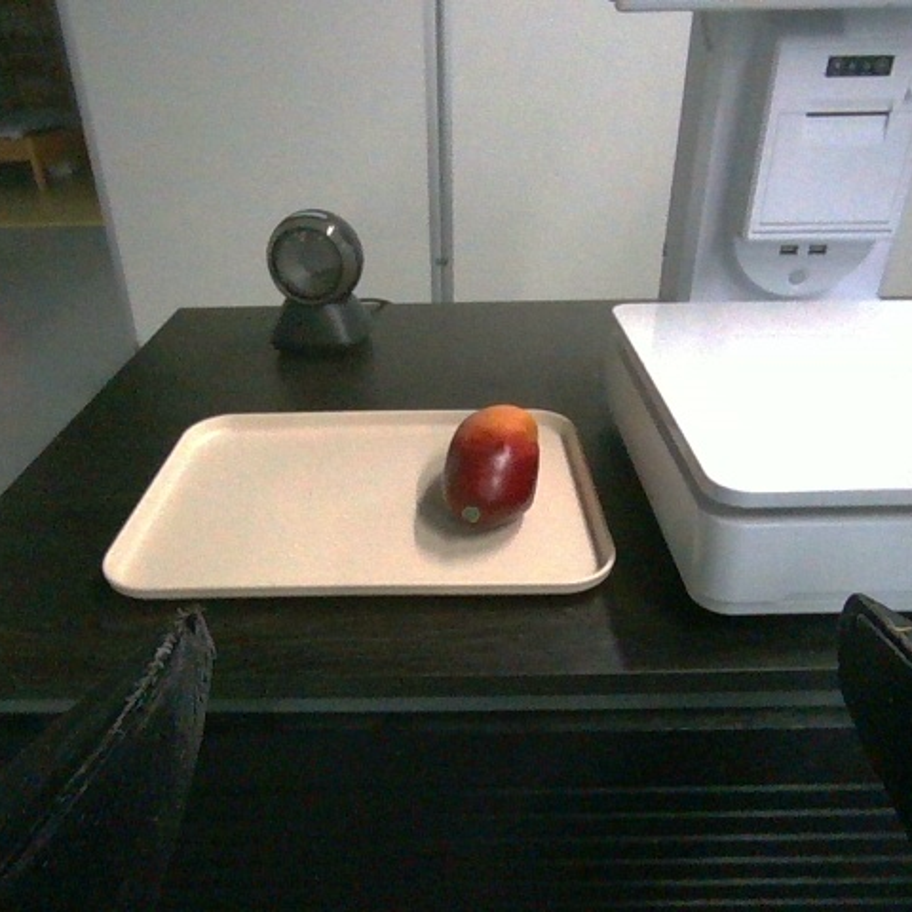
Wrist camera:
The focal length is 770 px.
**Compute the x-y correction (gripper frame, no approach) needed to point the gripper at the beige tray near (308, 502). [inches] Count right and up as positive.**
[-4.1, -8.3]

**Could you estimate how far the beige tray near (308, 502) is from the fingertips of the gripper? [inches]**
17.0

